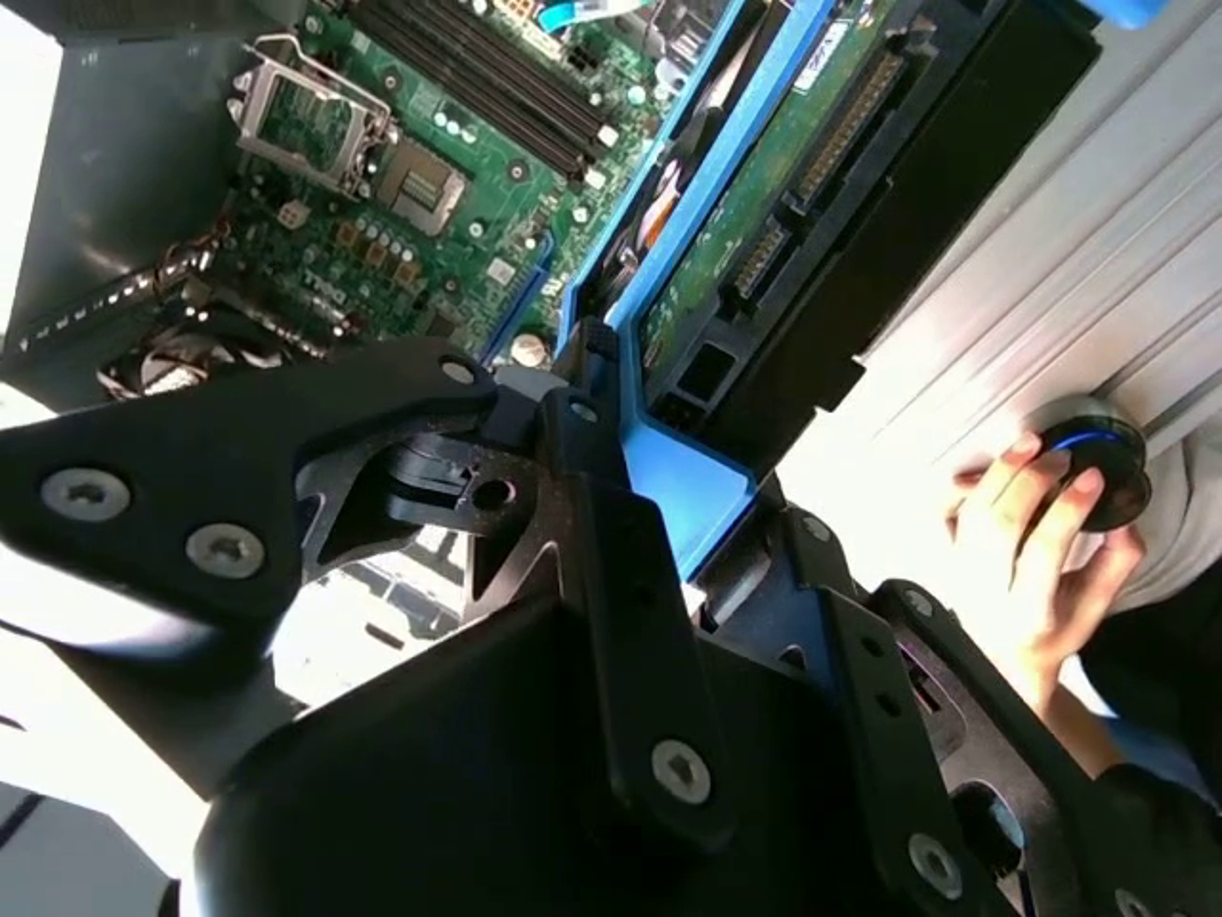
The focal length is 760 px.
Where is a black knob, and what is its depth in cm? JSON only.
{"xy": [1104, 469], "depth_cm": 39.8}
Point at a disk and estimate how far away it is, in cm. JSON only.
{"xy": [776, 199], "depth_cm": 11.8}
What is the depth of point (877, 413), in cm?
45.0
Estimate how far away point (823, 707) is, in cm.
8.9
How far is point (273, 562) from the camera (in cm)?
6.9
